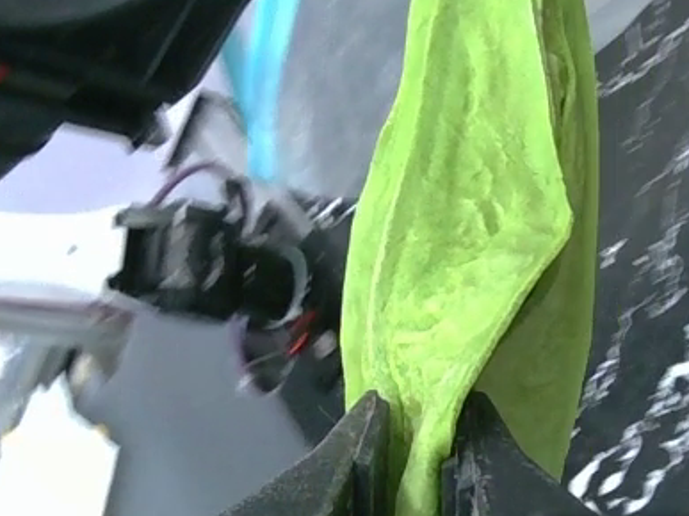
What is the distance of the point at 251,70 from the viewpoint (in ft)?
1.10

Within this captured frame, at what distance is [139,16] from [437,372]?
242mm

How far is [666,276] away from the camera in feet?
1.27

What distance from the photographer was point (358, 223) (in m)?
0.16

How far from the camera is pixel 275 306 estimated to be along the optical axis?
0.62 meters

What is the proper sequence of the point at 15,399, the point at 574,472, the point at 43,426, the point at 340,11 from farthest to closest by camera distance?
the point at 15,399
the point at 43,426
the point at 574,472
the point at 340,11

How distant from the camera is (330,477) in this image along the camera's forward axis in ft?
0.31

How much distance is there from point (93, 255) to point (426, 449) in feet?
1.63

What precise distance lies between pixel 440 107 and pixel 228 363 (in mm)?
605

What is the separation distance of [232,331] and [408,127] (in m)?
0.60

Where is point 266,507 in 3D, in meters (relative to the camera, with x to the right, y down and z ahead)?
(-0.008, 0.027, 0.085)

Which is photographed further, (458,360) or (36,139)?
(36,139)

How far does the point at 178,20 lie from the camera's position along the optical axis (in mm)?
332

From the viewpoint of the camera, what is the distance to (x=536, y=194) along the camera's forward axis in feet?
0.47

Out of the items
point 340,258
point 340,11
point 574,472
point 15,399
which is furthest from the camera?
point 15,399

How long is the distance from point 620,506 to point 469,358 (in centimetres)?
30.3

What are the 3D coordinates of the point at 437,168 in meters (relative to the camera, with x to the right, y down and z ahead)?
(0.018, -0.017, 0.150)

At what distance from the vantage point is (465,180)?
0.15m

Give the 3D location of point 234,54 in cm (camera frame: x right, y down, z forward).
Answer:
(-4.6, -8.8, 35.4)

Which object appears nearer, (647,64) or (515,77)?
(515,77)

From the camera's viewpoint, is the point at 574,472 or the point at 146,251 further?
the point at 146,251

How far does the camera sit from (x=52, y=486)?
960mm

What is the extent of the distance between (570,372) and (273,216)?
1.914 ft
